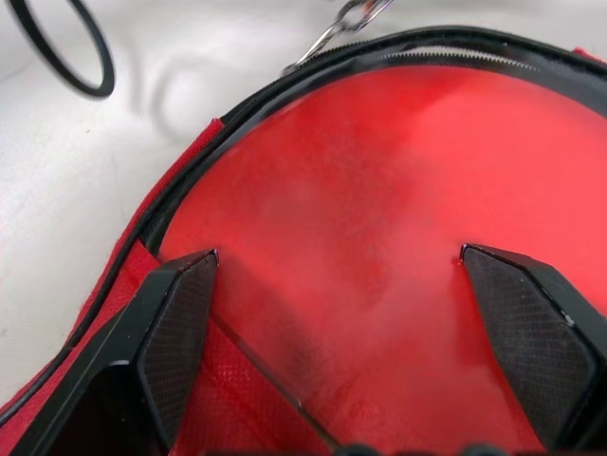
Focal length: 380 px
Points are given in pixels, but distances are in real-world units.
how far away is the spot at pixel [432, 363] from the spot at pixel [321, 227]
Spell it out.

Two inches.

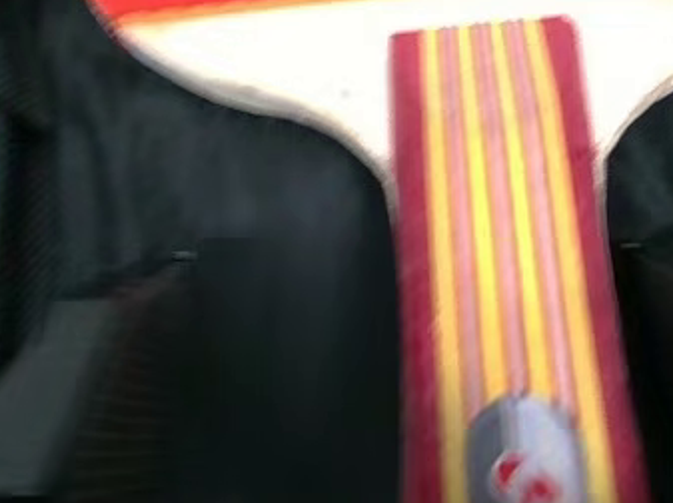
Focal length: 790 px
how far away is the spot at pixel [114, 18] from the spot at pixel [490, 246]
Spell it out.

Three inches.

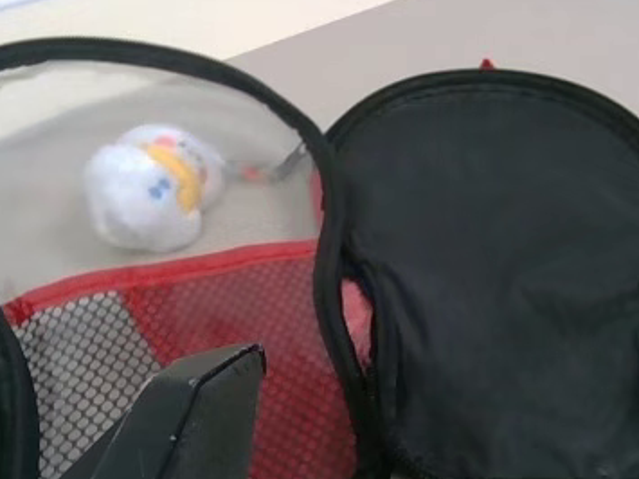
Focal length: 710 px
how far away is the spot at pixel [87, 325] from the spot at pixel [247, 314]
Spell it out.

Two inches.

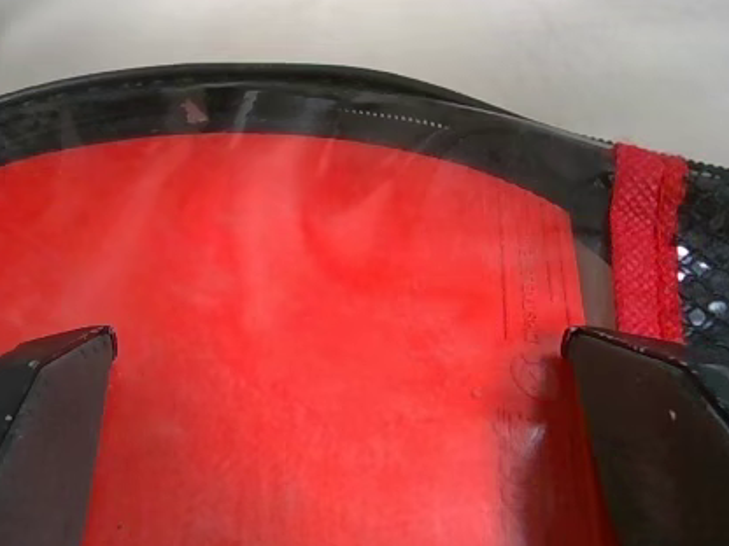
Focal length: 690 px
how far away is the spot at pixel [354, 265] from the spot at pixel [86, 338]
Spell it out.

Two inches.

